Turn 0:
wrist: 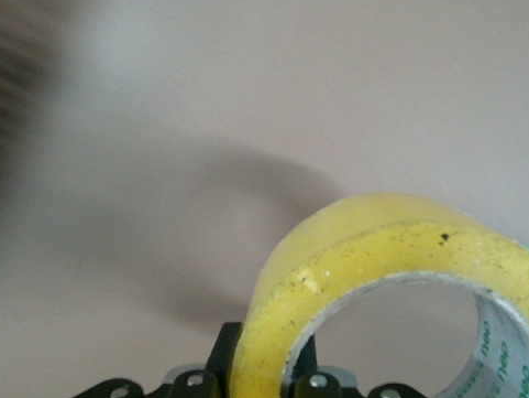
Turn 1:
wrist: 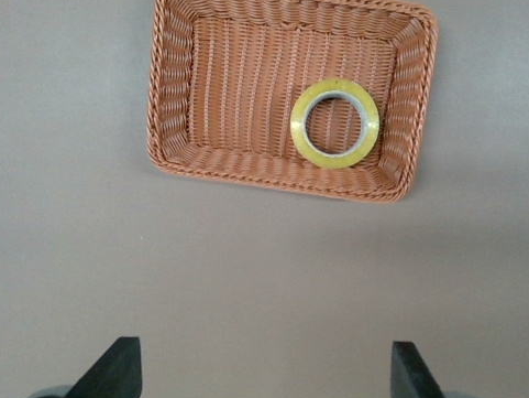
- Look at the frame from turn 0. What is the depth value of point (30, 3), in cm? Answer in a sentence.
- The depth of point (30, 3) is 24.5 cm.
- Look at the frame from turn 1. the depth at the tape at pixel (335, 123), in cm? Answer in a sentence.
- The range from the camera to the tape at pixel (335, 123) is 59.1 cm.
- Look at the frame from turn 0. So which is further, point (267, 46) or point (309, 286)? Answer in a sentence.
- Of point (267, 46) and point (309, 286), the more distant from the viewpoint is point (267, 46).
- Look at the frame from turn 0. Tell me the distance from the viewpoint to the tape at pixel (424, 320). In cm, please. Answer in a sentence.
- The camera sees the tape at pixel (424, 320) at a depth of 26.8 cm.
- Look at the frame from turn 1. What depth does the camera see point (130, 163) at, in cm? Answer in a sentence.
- Point (130, 163) appears at a camera distance of 62.6 cm.
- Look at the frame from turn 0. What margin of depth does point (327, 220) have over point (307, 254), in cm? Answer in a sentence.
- How much farther point (327, 220) is than point (307, 254) from the camera: 2.5 cm.
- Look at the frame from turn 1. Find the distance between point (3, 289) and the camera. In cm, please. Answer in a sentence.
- From the lens, point (3, 289) is about 67.6 cm away.
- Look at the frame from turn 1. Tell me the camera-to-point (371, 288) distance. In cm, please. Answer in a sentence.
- The distance between the lens and point (371, 288) is 62.9 cm.
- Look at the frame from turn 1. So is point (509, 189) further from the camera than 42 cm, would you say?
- yes
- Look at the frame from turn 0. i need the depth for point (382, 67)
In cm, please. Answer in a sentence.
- Point (382, 67) is at a depth of 24.9 cm.
